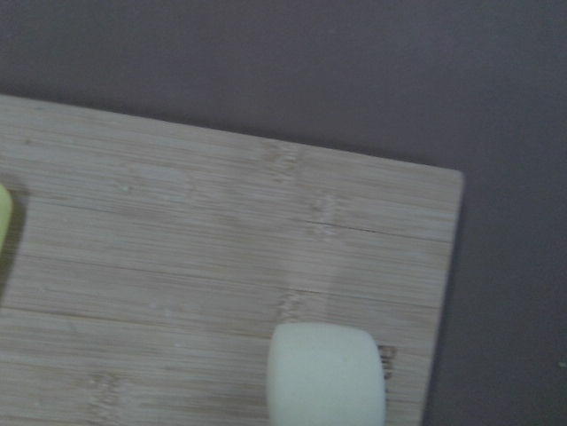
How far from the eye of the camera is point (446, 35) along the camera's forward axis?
0.661ft

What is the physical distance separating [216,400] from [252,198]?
0.286ft

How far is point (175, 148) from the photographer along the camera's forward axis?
173 mm

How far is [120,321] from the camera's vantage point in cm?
17.0

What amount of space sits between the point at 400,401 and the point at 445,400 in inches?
1.15

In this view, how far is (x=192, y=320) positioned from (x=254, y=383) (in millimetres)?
38

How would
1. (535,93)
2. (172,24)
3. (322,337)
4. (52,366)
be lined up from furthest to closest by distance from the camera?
1. (535,93)
2. (172,24)
3. (52,366)
4. (322,337)

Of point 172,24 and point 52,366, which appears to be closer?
point 52,366

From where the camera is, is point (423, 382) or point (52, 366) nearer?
point (52, 366)

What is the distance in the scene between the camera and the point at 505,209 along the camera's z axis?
205mm

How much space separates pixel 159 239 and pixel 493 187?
16.1 centimetres

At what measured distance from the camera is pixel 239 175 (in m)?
0.176

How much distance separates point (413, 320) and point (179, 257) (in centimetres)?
10.7

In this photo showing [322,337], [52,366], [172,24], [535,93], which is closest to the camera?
[322,337]

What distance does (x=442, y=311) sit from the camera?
20.0cm

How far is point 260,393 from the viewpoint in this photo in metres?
0.177

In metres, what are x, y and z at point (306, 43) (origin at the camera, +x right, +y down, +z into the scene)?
(0.010, -0.080, 0.193)

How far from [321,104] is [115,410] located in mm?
161

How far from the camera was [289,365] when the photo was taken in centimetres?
13.2

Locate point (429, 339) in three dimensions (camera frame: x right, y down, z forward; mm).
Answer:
(66, 57, 188)

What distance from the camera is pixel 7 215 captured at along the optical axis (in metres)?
0.164

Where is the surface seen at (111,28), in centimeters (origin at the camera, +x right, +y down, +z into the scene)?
(-7.7, -8.3, 18.3)
